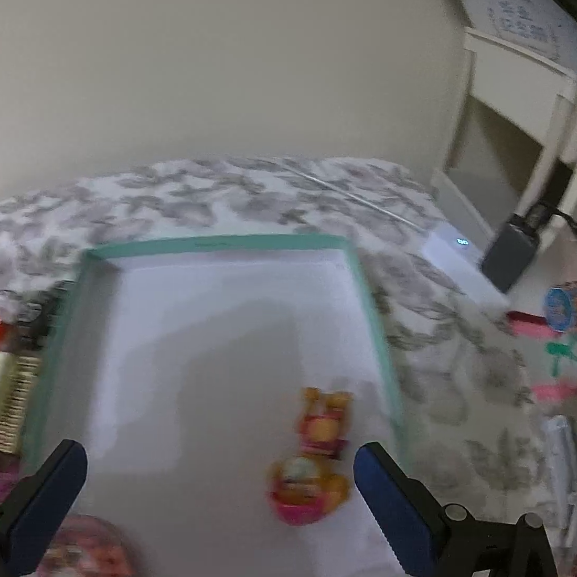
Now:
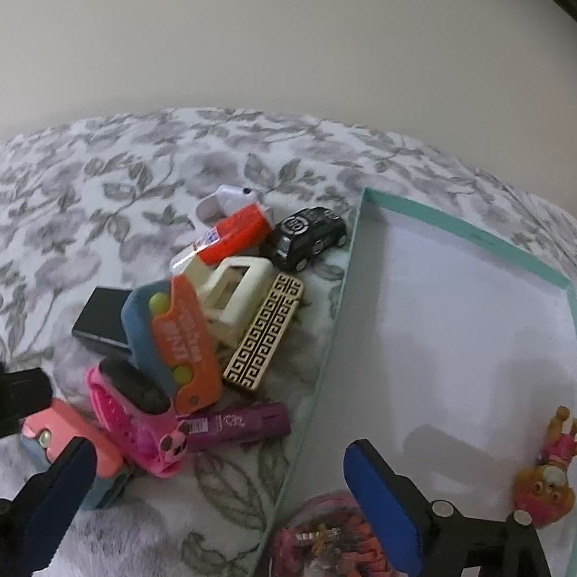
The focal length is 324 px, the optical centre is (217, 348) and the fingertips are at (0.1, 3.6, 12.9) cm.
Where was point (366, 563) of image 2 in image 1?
[94, 569]
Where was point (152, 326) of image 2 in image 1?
out of view
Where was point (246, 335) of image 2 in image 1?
[1, 413]
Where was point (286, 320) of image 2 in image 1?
[27, 393]
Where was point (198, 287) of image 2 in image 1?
out of view
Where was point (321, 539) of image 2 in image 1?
[61, 555]
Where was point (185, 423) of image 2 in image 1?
out of view
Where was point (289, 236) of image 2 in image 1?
[25, 324]
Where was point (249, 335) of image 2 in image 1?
[3, 412]
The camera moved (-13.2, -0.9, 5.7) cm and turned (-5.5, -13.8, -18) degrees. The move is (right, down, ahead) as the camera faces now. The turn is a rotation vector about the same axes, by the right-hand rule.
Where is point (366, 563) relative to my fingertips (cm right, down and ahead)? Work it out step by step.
Match in image 1: (94, 569)
Lens distortion: too large to triangulate
Depth by eye ≈ 11.0 cm
Right of the camera ≈ 6.7 cm
Down from the camera ≈ 9.7 cm
Offset = (right, down, depth) − fingertips = (6.7, 9.7, 11.0) − (0.1, 3.6, 12.9) = (6.6, 6.1, -1.9) cm
Between the fingers? no
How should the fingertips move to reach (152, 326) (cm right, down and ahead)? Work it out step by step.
Match in image 1: out of view, so can't triangulate
Depth by eye ≈ 15.7 cm
Right of the camera = (x − centre x) × depth / focal length = (152 − 217) × 15.7 / 324 = -3.1 cm
Down from the camera = (y − centre y) × depth / focal length = (326 − 348) × 15.7 / 324 = -1.1 cm
Offset = (right, down, depth) − fingertips = (-3.1, -1.1, 15.7) − (0.1, 3.6, 12.9) = (-3.2, -4.7, 2.8) cm
Between the fingers? no
